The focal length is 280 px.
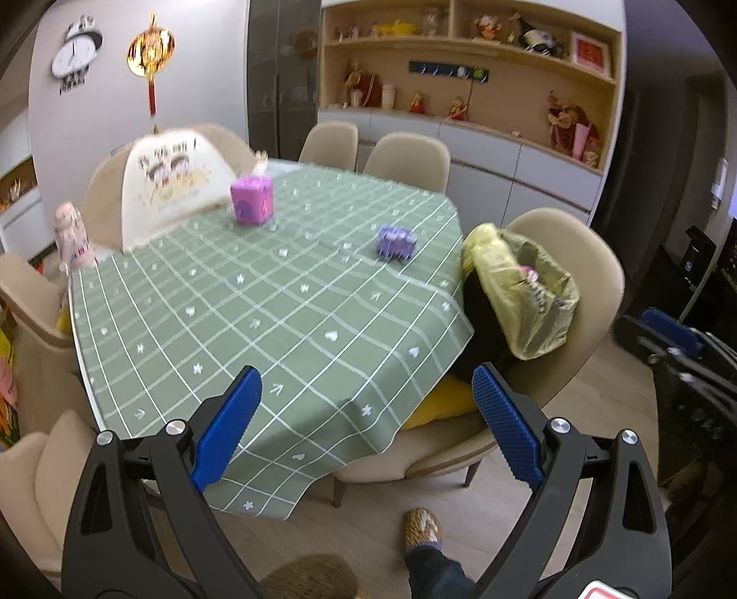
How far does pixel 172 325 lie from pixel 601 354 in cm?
200.2

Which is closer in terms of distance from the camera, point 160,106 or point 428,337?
point 428,337

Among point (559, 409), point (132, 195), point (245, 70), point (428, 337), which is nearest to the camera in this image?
point (428, 337)

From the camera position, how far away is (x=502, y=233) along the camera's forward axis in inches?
20.33

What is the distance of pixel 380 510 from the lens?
758 mm

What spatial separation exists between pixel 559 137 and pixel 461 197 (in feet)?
2.22

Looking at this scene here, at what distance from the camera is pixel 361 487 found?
826 mm

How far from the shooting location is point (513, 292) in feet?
1.24

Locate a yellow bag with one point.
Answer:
(525, 295)

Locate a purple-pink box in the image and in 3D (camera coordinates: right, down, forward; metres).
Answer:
(252,202), at (-0.235, -0.191, 0.534)

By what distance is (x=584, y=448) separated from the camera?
0.05 m

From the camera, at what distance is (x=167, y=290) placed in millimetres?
395

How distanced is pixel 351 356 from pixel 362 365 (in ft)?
0.06

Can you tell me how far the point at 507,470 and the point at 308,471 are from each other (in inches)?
37.70

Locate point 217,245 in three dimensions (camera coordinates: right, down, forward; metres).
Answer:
(-0.297, -0.096, 0.506)

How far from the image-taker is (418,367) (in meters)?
0.36

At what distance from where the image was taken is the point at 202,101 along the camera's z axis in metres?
1.52

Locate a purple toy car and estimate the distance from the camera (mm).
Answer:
(395, 242), 472 mm

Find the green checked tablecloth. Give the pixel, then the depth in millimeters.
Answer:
(258, 314), 373 millimeters

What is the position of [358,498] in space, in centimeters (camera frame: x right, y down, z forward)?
(-2.4, 70.8, 79.2)

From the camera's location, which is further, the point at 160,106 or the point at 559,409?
the point at 160,106
